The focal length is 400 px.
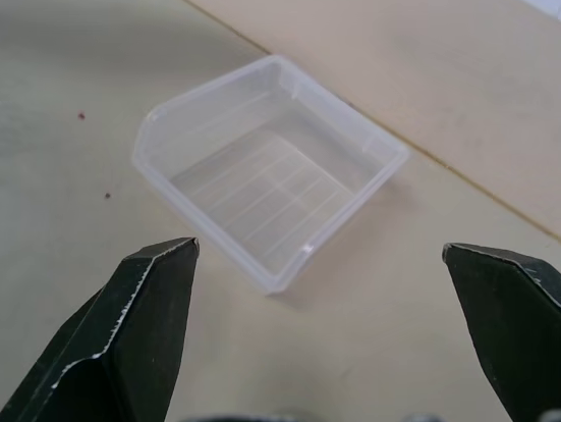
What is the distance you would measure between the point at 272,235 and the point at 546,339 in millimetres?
147

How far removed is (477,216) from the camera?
0.250 metres

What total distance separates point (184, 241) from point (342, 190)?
15.3cm

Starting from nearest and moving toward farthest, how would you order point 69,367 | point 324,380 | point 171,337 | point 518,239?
1. point 69,367
2. point 171,337
3. point 324,380
4. point 518,239

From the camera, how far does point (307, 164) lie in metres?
0.246

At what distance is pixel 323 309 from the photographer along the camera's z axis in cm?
18.2

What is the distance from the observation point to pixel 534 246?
9.71 inches

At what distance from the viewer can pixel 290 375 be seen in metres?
0.160

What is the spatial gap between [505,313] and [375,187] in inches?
6.79

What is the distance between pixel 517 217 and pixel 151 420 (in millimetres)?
264

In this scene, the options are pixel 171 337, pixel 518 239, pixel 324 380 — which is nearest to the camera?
pixel 171 337

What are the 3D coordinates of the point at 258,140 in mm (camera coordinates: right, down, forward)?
(-14, -44, 249)

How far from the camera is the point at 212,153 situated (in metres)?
0.232

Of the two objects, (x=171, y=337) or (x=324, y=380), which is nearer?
(x=171, y=337)

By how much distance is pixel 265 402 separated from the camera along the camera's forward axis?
0.150 meters

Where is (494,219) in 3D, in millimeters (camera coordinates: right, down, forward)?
(138, 6, 253)

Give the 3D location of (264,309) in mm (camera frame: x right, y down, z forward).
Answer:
(-7, 43, 175)

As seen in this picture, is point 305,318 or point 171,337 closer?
point 171,337

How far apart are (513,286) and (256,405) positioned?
10.8 centimetres

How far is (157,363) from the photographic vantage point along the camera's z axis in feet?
0.237

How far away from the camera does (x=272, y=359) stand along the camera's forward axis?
0.162 metres

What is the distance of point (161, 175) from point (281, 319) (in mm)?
96

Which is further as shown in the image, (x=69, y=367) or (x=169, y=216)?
(x=169, y=216)
